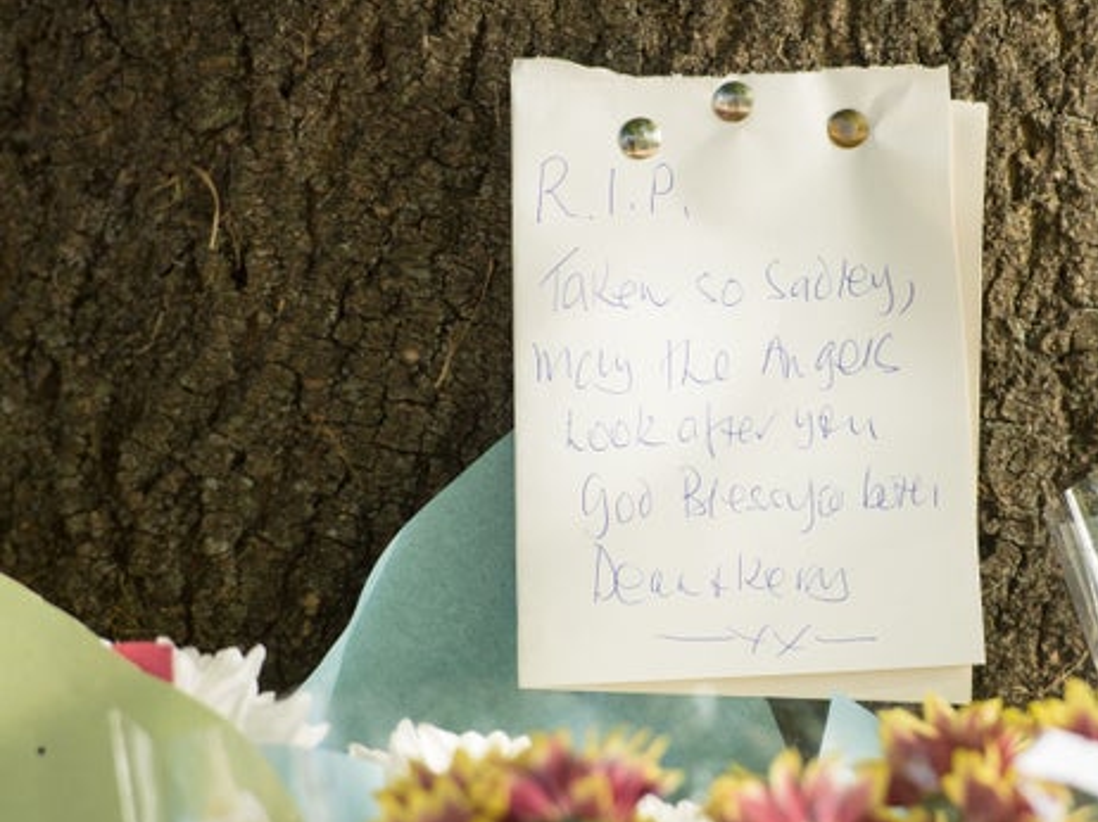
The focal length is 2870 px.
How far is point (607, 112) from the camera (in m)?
0.911
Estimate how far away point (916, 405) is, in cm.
91.9
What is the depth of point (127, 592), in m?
0.925
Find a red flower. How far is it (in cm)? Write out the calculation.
Location: (583, 787)
Endpoints: (507, 813), (664, 751)
Apparent span = √((664 - 507)² + (813 - 751)²) = 169 px
True span ≈ 4.0 cm
Distance = focal length · true span / apparent span = 2870 · 4.0 / 169 = 67.9 cm
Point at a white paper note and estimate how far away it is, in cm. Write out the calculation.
Location: (747, 383)
Endpoints: (718, 79), (761, 692)
Apparent span = √((761 - 718)² + (692 - 79)²) = 615 px
True span ≈ 19.5 cm
Distance = focal length · true span / apparent span = 2870 · 19.5 / 615 = 91.0 cm
